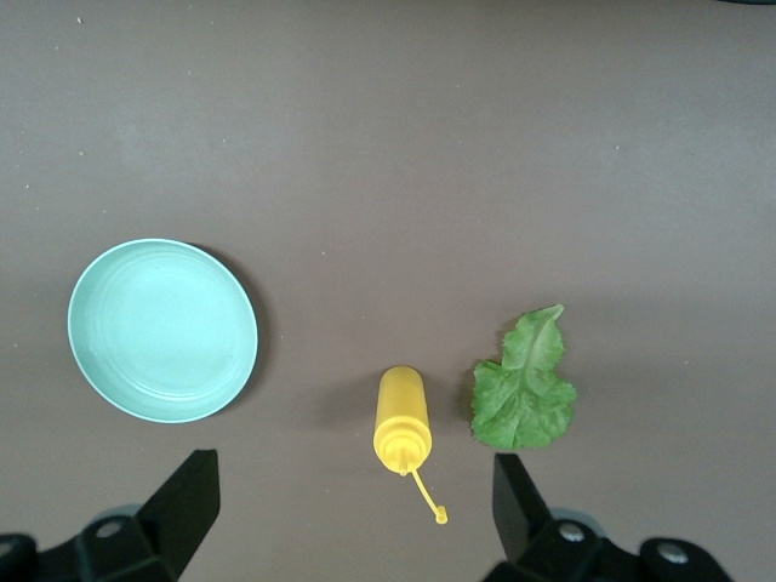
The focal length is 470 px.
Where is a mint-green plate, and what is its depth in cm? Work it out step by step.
Pixel: (163, 330)
Edges: (68, 331), (257, 331)
Size in pixels = 257 - 68 = 189 px
Physical size ~ 19.9 cm
Distance = focal length * physical size / size in pixels = 470 * 19.9 / 189 = 49.5 cm
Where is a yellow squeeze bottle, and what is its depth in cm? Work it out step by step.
Pixel: (403, 433)
Edges: (376, 453), (431, 443)
Size in pixels = sqrt((431 - 376)**2 + (453 - 443)**2) = 56 px
Physical size ~ 4.5 cm
Distance = focal length * physical size / size in pixels = 470 * 4.5 / 56 = 37.8 cm
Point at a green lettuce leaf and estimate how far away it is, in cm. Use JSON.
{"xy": [521, 403], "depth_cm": 50.5}
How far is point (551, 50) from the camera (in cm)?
45.2
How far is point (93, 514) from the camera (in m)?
0.553
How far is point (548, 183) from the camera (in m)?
0.475
